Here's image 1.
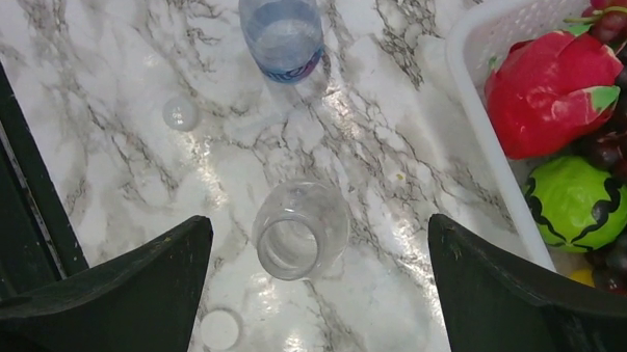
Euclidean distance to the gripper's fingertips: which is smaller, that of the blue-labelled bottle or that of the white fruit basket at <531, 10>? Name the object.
blue-labelled bottle
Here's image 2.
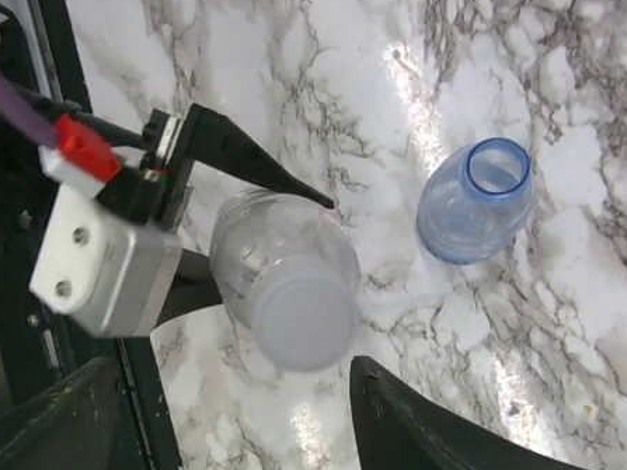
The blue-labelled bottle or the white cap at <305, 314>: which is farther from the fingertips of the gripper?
blue-labelled bottle
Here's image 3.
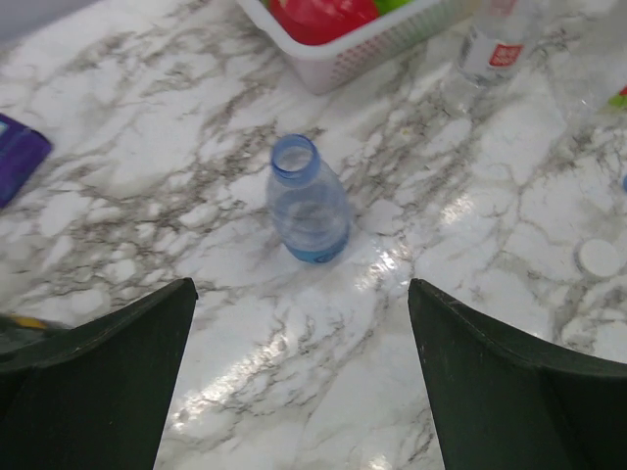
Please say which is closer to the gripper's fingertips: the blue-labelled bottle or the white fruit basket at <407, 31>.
blue-labelled bottle
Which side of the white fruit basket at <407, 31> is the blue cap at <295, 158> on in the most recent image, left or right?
left
